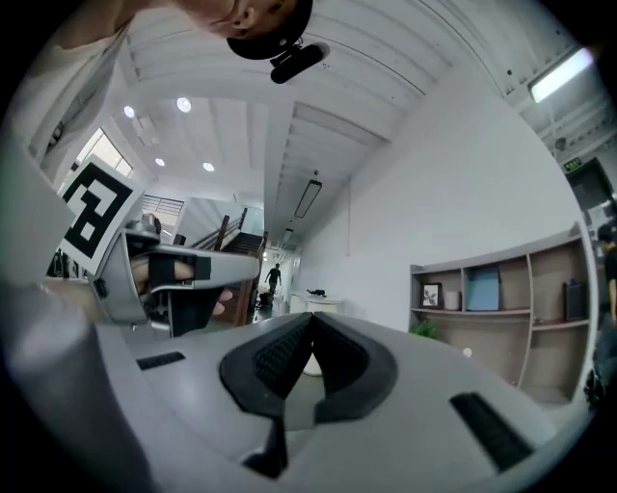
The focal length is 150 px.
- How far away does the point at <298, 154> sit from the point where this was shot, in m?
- 1.888m
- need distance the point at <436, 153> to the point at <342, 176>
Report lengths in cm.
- 157.6cm
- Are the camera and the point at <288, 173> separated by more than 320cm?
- no
